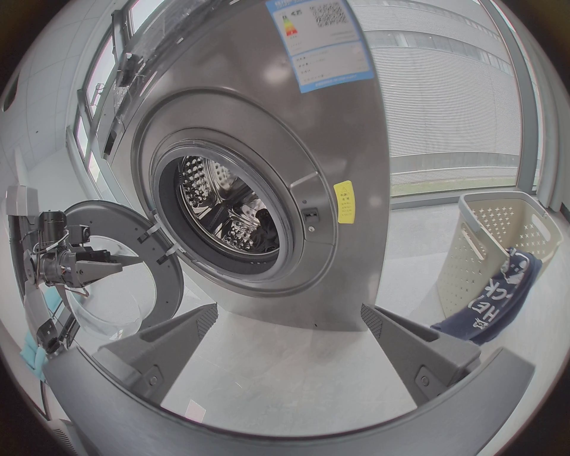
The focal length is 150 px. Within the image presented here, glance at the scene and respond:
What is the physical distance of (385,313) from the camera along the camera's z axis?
0.250ft

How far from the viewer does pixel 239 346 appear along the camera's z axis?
1.637 feet

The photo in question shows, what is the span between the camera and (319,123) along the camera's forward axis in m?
0.13

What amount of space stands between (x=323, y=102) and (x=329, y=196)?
0.327 ft

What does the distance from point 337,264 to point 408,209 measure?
914mm

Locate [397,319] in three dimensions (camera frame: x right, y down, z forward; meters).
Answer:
(0.063, 0.052, 0.067)

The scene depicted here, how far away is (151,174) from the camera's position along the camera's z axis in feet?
0.79

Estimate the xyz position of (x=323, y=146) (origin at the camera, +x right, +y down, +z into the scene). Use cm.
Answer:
(3.7, -8.1, 14.1)

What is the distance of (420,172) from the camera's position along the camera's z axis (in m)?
0.74

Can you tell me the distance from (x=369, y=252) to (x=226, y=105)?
266mm

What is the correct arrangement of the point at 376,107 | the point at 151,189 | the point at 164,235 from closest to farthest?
the point at 376,107 < the point at 151,189 < the point at 164,235

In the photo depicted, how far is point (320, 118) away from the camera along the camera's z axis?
125 mm

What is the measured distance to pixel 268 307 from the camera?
43.7 centimetres

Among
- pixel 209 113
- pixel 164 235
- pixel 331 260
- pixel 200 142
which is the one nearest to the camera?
pixel 209 113

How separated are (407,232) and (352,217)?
2.474ft

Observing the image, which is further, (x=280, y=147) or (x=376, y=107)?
(x=280, y=147)

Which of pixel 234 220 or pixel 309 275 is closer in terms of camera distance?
pixel 309 275

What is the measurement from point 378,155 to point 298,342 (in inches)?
22.77

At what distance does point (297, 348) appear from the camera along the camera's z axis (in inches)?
17.51

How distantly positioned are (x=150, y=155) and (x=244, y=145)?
0.21 m

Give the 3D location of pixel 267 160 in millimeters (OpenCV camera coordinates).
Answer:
(-22, -81, 175)

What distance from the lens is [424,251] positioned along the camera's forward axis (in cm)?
55.7

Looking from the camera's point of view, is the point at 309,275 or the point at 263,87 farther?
the point at 309,275
